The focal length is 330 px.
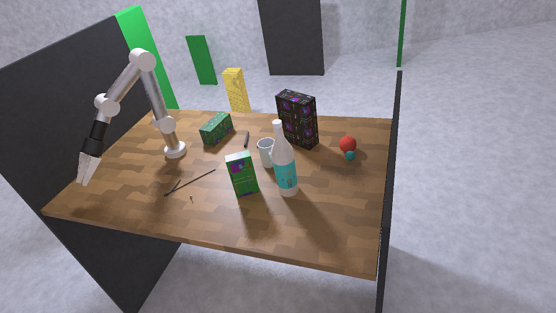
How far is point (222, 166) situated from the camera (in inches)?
55.16

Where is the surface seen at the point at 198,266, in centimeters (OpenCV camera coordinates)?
(-51.6, 70.9, 213.8)

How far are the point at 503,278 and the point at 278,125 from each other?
5.322ft

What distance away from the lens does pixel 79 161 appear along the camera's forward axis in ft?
4.329

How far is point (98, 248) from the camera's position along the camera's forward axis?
1.641 meters

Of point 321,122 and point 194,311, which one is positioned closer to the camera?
point 321,122

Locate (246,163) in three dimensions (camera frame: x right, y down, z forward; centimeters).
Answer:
(-11.1, 2.3, 114.9)

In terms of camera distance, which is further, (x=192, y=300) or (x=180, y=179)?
(x=192, y=300)

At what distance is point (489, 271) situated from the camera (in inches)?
72.10

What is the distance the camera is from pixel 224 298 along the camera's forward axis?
193.6 centimetres

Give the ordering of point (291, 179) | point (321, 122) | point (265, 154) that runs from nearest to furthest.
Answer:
point (291, 179), point (265, 154), point (321, 122)

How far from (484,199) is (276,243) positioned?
5.998 feet

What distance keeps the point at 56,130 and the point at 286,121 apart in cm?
96.8

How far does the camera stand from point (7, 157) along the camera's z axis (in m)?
1.217

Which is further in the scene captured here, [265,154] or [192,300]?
[192,300]

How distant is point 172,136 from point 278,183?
1.872 feet

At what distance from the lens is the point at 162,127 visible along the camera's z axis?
4.553ft

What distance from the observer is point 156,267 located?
2.072 m

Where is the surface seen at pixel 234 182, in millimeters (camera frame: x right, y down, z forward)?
(-157, 95, 1189)

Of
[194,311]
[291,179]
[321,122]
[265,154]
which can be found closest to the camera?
[291,179]

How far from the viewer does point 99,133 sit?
50.92 inches

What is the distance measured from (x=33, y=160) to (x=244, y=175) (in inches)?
33.73

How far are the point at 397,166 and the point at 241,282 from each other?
147.6cm
